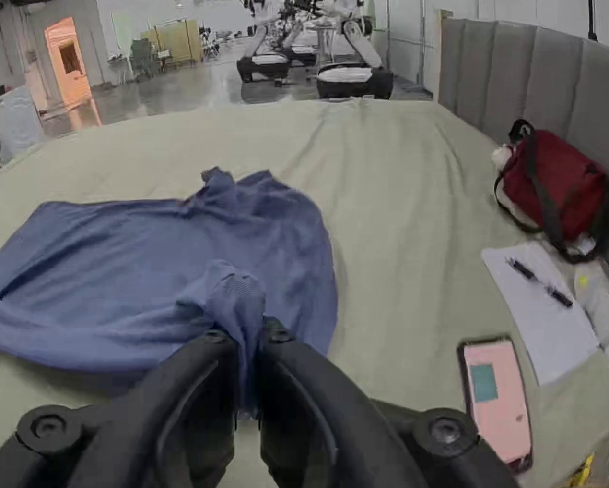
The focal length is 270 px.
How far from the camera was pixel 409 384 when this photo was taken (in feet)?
0.806

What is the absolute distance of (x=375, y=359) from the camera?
0.266 m

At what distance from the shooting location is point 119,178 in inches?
20.82

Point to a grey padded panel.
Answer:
[586, 95]

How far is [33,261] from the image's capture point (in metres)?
0.312

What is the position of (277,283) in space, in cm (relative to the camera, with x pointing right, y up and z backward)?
(-3.0, -4.7, -31.8)

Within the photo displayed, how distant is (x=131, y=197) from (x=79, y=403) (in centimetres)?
41.1

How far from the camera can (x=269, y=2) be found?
2500 millimetres

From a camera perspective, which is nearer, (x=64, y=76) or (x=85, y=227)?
(x=85, y=227)

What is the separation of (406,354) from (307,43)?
5.050 meters

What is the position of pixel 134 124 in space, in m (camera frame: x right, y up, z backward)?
(-0.664, 0.468, -0.857)

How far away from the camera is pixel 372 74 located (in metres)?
2.013

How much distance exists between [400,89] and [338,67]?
41.28 inches

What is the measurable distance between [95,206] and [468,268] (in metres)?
0.664

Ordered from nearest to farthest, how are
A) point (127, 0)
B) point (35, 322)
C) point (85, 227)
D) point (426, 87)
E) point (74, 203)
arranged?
point (35, 322)
point (85, 227)
point (74, 203)
point (426, 87)
point (127, 0)

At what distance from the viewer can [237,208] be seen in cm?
40.3

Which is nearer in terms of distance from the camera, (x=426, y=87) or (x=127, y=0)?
(x=426, y=87)

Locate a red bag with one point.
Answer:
(558, 193)

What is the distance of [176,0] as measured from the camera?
4.419 metres

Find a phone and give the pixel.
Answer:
(494,399)
